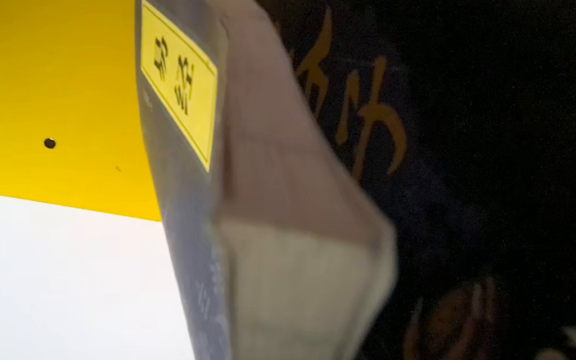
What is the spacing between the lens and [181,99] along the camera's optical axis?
0.114m

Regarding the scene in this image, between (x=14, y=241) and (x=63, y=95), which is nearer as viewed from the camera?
(x=63, y=95)

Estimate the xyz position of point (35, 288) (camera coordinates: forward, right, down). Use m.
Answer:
(0.337, -0.239, 0.096)

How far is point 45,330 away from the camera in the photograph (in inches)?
14.22

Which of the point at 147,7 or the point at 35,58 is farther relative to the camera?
the point at 35,58

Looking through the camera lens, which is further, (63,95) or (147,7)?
(63,95)

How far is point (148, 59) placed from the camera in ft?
0.483

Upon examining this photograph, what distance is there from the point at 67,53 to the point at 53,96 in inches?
0.88

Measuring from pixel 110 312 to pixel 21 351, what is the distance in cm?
9.5

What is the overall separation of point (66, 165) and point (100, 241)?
157 mm

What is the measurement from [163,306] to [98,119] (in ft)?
0.843

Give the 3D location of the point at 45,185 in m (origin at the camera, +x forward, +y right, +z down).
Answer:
(0.204, -0.138, 0.003)

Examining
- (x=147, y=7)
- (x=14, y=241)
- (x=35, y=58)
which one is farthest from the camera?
(x=14, y=241)

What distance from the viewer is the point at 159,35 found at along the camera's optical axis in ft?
0.440

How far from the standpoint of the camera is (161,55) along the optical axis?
0.132m

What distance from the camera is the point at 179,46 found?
0.382 ft

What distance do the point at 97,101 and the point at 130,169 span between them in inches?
1.65

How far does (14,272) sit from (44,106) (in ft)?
0.715

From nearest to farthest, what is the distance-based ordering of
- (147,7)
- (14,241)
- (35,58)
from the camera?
(147,7), (35,58), (14,241)

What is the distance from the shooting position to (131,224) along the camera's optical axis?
34.1 cm

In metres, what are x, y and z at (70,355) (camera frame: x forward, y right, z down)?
(0.384, -0.233, 0.176)

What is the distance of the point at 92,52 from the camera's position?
18.2 centimetres

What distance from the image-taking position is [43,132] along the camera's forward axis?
191mm
